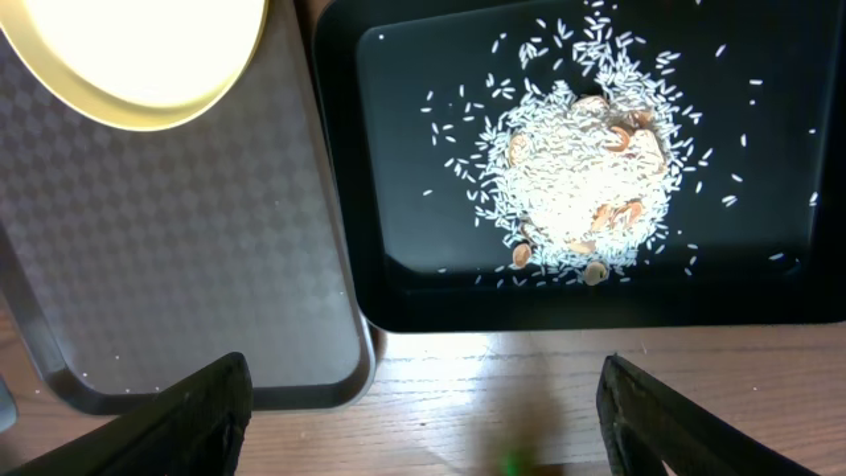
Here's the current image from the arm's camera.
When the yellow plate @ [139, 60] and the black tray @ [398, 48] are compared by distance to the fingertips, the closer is the black tray.
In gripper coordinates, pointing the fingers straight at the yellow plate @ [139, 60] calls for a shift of 183 mm left and 60 mm up.
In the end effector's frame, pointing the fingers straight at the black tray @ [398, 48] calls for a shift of 13 mm left and 67 mm up.
